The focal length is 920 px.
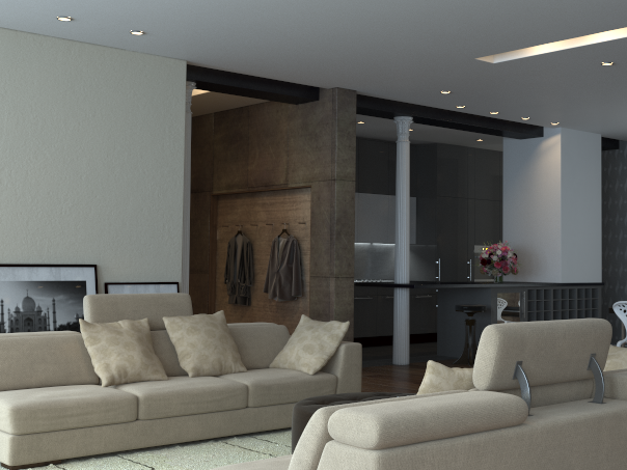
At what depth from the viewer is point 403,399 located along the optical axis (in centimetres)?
333

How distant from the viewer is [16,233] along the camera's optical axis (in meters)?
7.46

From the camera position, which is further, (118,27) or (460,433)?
(118,27)

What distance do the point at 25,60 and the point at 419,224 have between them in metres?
7.64

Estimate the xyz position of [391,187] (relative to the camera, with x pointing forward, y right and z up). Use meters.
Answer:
(13.69, 1.17, 0.71)

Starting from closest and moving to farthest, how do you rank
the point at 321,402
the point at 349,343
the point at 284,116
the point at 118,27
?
the point at 321,402, the point at 349,343, the point at 118,27, the point at 284,116

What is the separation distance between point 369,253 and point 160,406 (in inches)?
330

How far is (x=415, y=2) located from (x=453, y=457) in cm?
405

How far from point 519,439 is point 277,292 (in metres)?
6.95

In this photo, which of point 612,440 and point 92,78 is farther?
point 92,78

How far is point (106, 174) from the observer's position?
7942mm

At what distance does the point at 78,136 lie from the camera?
7789mm

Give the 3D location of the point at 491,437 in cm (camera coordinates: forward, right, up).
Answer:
(321, 62, -71)

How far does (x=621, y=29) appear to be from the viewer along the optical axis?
7.18m

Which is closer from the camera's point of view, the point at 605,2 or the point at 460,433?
the point at 460,433

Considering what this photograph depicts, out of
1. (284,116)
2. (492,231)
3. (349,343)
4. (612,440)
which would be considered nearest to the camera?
(612,440)

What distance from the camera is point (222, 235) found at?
11330 mm

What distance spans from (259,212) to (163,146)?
261 centimetres

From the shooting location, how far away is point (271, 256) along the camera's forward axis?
33.8ft

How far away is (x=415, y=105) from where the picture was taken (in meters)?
10.7

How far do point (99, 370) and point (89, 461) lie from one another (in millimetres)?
638

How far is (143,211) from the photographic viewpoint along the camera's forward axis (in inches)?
321

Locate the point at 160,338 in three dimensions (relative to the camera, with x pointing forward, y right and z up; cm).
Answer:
(645, -105, -71)
